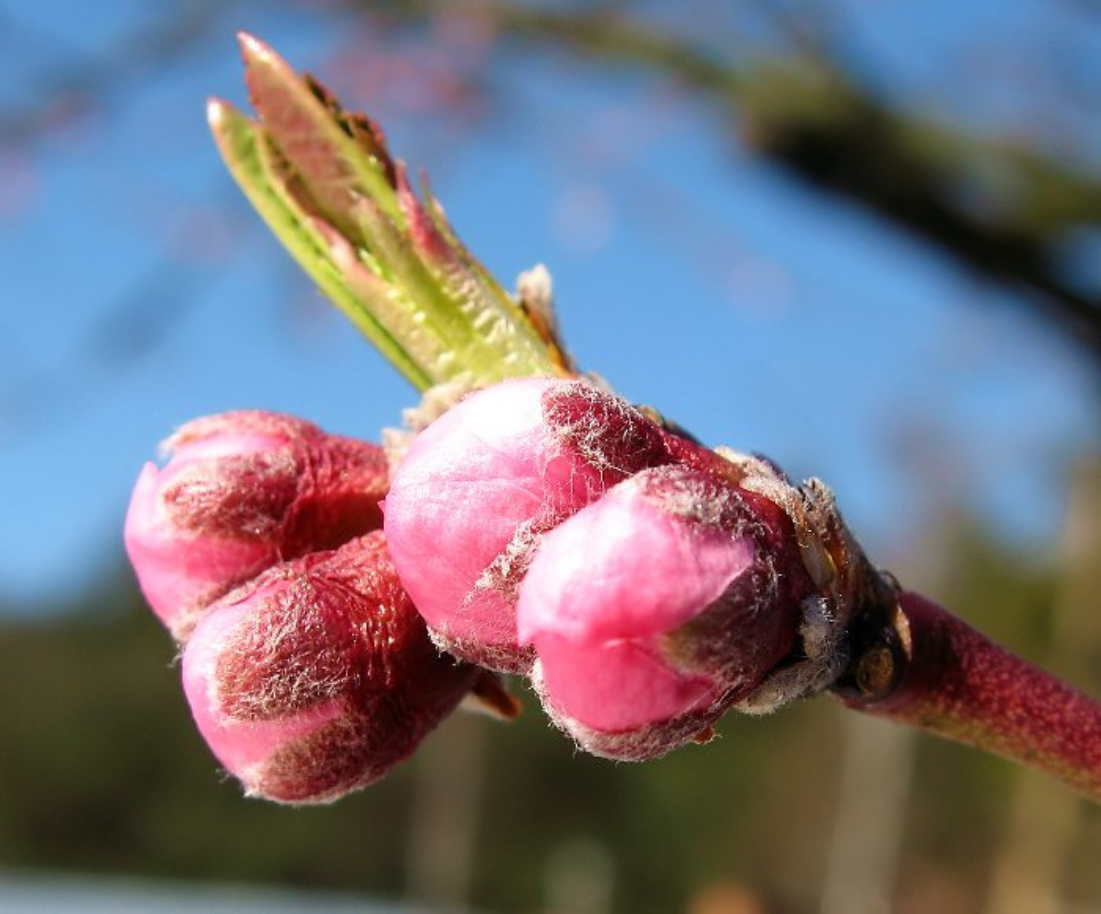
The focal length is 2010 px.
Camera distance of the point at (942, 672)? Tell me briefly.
Depth: 0.092 metres.
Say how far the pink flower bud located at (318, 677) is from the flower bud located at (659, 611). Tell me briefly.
~0.018 metres
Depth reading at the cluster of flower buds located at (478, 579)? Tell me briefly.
It's 0.081 metres away.
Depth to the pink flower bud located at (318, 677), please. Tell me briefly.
Somewhere near 0.086 metres.
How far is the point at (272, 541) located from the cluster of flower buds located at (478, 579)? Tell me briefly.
Around 0.015 metres.
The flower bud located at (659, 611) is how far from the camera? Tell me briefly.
Somewhere near 0.077 metres.
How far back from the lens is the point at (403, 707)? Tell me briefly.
Estimated at 0.090 metres.
